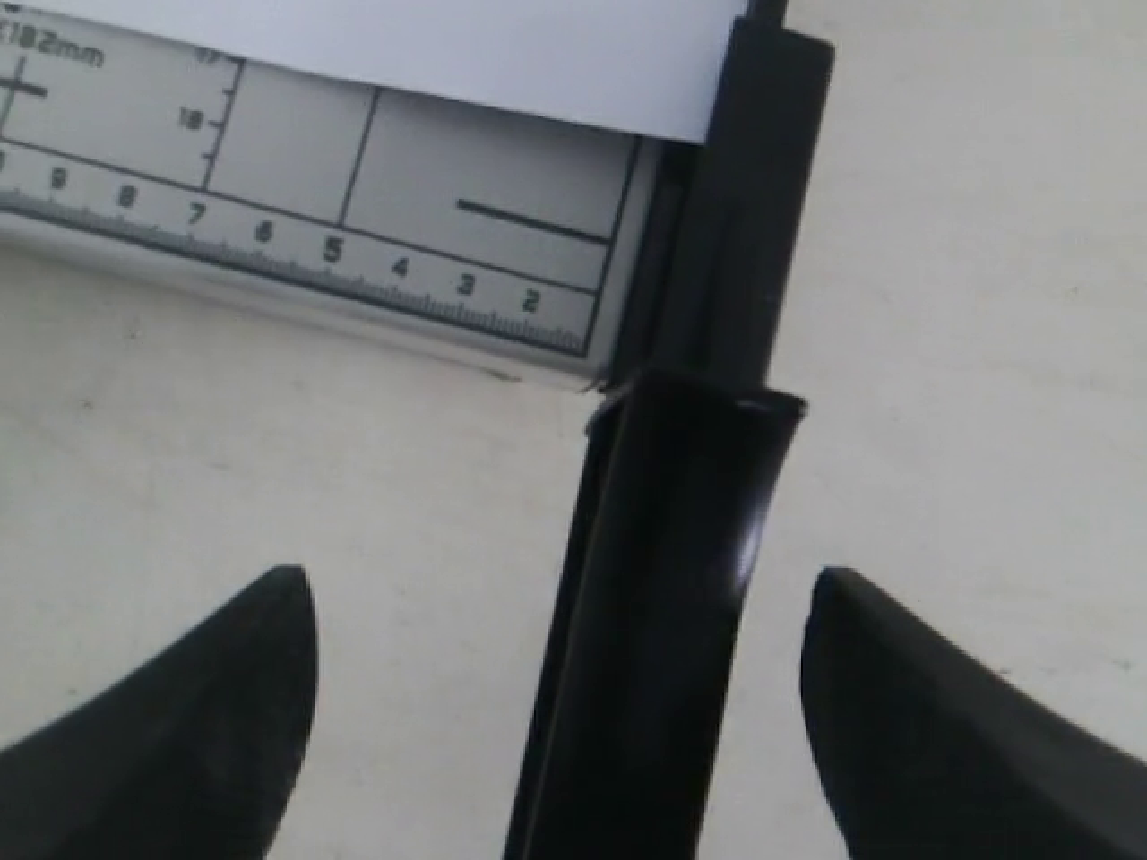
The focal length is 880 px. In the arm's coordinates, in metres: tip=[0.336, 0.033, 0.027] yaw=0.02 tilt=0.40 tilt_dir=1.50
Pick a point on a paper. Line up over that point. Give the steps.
Paper: pixel (612, 63)
Spot straight below the gripper: (565, 632)
Offset right in the picture: about 0.007 m
Offset up in the picture: about 0.081 m
Picture right, in the arm's axes = (cos(yaw), sin(yaw)) = (cos(0.02), sin(0.02)) = (1.000, 0.020)
Picture up, in the arm's axes = (-sin(yaw), cos(yaw)) = (-0.020, 1.000)
Move = offset right * picture right + offset up * picture up = 0.007 * (1.000, 0.020) + 0.081 * (-0.020, 1.000) = (0.005, 0.081) m
Goal = tip + move = (0.336, 0.033) + (0.005, 0.081) = (0.341, 0.114) m
Distance to move = sqrt(0.005^2 + 0.081^2) = 0.081 m
Lined up before the move (within 0.02 m)? 0.081 >= 0.02, so no
